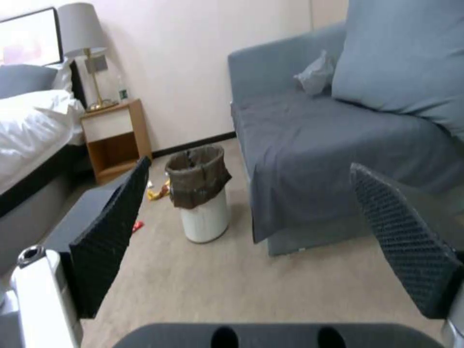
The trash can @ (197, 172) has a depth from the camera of 0.884 m.
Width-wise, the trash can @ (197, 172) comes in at 0.215 m.
